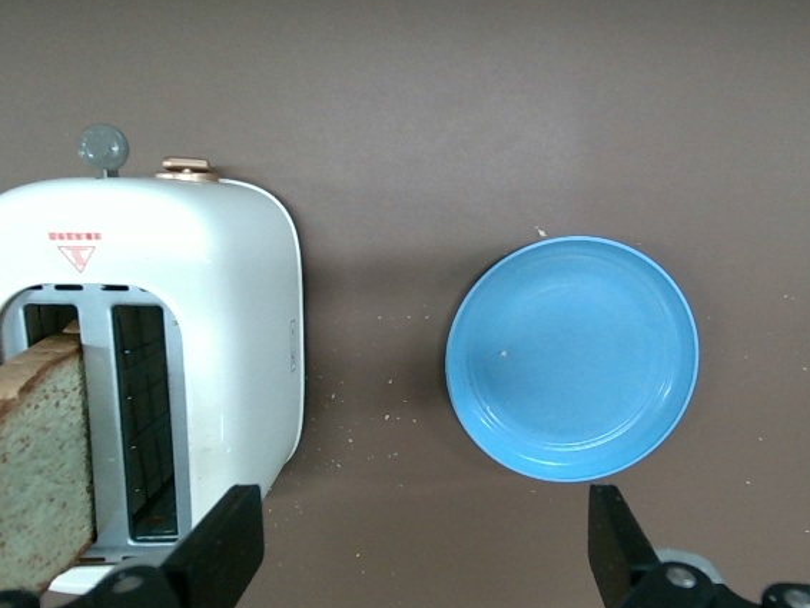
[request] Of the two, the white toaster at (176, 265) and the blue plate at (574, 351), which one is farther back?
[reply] The blue plate
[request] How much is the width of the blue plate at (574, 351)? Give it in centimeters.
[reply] Roughly 19.6 centimeters
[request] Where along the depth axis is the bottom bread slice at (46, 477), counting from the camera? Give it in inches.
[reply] Roughly 10.0 inches
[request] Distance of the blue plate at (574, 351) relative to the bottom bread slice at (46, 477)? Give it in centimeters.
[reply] Roughly 34.5 centimeters
